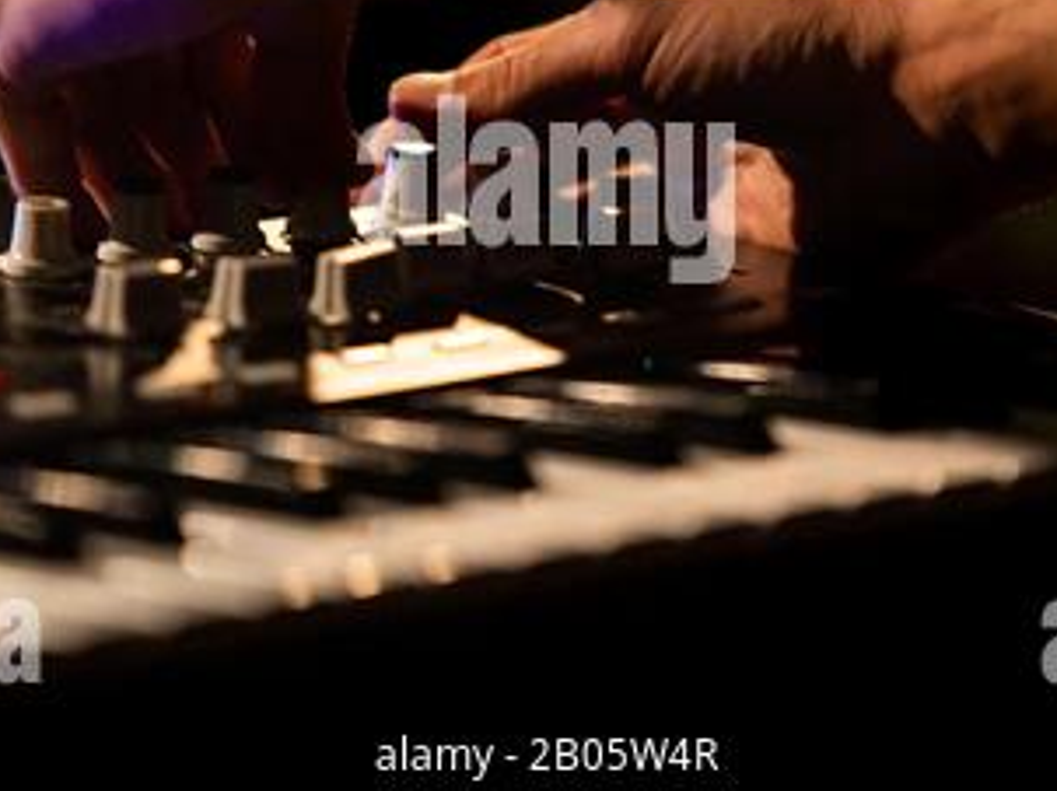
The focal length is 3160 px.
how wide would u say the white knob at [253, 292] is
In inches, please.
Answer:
Approx. 0.7 inches.
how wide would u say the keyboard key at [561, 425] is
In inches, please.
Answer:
Approx. 0.4 inches.
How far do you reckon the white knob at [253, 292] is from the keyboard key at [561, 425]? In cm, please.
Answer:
Approx. 8.7 centimetres.
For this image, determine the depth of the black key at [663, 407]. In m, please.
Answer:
Approx. 0.695 metres.
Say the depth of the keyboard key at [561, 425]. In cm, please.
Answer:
Approx. 67.8 centimetres.
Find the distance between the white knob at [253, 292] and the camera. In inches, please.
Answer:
Approx. 28.4 inches.
